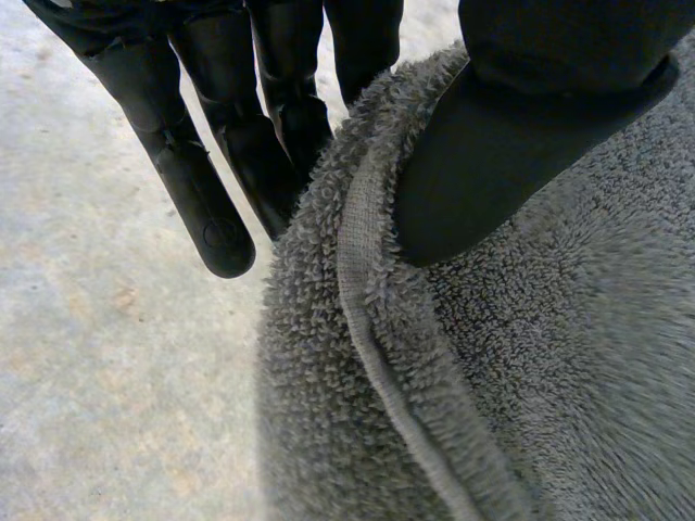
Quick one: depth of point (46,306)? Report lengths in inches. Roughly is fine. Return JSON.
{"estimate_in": 22}
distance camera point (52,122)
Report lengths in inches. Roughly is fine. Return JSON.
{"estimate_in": 23}
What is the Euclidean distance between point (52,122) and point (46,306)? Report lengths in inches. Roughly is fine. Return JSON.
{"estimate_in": 10}
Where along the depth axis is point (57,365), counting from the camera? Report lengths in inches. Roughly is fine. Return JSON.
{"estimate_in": 22}
